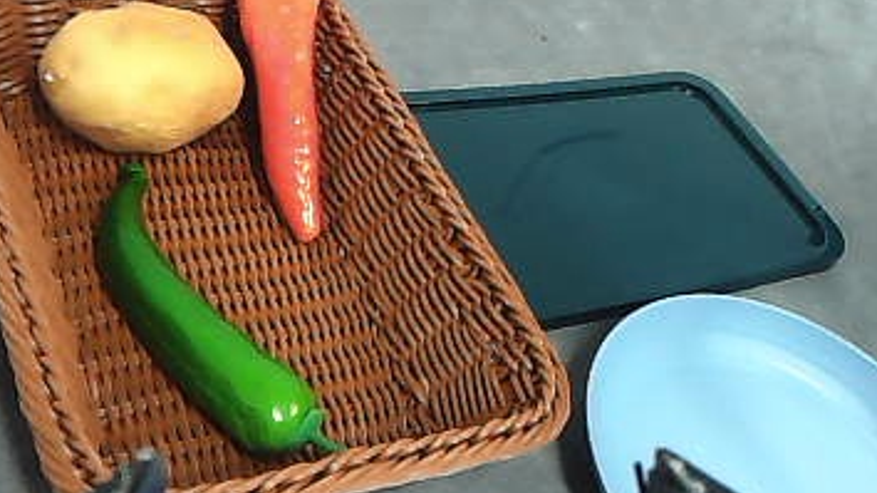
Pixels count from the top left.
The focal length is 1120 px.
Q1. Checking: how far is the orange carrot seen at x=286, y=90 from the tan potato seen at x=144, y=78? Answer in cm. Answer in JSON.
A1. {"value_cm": 6.8}

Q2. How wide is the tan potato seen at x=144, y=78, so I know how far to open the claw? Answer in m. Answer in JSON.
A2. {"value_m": 0.086}

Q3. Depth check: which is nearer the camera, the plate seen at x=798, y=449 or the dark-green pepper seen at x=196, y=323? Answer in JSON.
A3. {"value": "dark-green pepper"}

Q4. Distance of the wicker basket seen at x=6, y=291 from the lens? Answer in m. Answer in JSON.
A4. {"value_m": 0.376}

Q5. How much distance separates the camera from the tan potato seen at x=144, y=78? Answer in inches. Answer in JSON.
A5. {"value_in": 18.2}

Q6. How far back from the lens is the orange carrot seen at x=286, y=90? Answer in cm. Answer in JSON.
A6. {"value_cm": 50.5}

